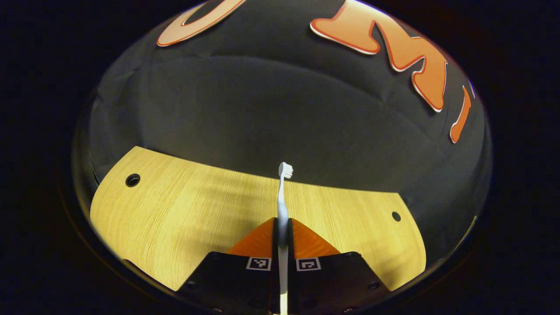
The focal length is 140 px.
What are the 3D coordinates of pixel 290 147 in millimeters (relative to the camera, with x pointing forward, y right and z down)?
(328, 24, -38)

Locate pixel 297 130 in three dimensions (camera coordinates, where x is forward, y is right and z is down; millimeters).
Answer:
(293, 37, -76)

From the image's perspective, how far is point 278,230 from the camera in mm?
125

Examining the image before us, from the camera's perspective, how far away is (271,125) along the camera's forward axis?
288 mm

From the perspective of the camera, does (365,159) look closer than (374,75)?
No

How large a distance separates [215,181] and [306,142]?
0.884 feet

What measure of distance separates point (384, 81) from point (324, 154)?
9.94 inches

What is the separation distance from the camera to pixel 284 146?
1.070 ft

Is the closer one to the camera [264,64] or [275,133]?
[264,64]

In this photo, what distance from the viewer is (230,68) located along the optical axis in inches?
7.64

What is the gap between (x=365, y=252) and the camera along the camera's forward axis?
246mm

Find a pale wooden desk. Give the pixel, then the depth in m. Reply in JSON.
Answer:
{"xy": [183, 210], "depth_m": 0.254}

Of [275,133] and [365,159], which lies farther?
[365,159]

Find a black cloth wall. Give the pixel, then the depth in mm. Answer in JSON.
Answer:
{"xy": [262, 113], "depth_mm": 268}

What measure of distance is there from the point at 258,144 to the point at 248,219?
201 mm

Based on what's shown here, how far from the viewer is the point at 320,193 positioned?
40.7 centimetres

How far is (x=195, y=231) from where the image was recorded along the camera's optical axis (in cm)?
22.4

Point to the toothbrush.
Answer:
(282,205)

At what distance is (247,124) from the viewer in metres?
0.29

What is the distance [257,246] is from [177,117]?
1.185 ft
